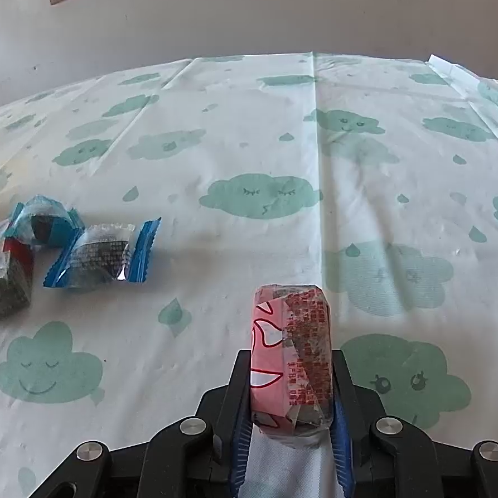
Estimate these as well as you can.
Q: Looking at this photo, which side of the blue wrapper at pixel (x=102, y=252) holds the pink snack, right or left?
A: Right.
Q: If image x increased to the left instead, would the x of the blue wrapper minus the x of the pink snack be negative or positive?
A: Positive.
Q: Is it correct to say that the blue wrapper sits nearer to the camera than the pink snack?
A: No.
Q: If the pink snack and the blue wrapper swapped places, would the pink snack end up farther from the camera than it is now?
A: Yes.
